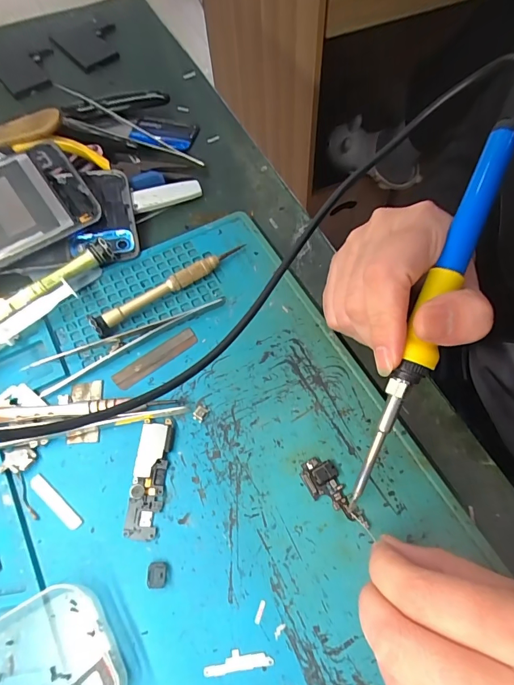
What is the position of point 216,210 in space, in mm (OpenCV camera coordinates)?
(-29, -97, 318)

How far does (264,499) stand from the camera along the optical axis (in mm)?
200

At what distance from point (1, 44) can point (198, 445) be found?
442 mm

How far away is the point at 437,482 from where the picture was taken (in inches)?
7.76

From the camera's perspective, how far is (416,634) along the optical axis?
116 mm

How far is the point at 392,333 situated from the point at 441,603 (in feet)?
0.362

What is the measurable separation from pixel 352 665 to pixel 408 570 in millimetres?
69

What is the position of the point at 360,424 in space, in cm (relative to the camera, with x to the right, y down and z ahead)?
(6.2, 5.0, 21.7)

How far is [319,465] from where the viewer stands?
0.204 meters

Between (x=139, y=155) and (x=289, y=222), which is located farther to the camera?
(x=139, y=155)

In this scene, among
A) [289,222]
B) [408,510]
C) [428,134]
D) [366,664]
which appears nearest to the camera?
[366,664]

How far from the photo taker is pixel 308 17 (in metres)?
0.720

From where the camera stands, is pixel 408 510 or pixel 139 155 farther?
pixel 139 155

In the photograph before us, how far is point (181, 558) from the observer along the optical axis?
18.7cm

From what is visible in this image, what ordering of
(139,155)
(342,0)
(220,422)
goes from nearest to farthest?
(220,422) → (139,155) → (342,0)

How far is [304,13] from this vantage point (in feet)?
2.348

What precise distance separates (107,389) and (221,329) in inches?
3.14

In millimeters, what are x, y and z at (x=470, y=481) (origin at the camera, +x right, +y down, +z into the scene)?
(119, 78, 197)

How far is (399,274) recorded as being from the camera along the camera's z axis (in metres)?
0.172

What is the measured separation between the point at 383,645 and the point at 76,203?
0.322 meters

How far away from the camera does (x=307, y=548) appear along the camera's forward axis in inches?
7.30

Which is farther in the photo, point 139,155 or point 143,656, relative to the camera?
point 139,155

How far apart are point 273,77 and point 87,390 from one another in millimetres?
944
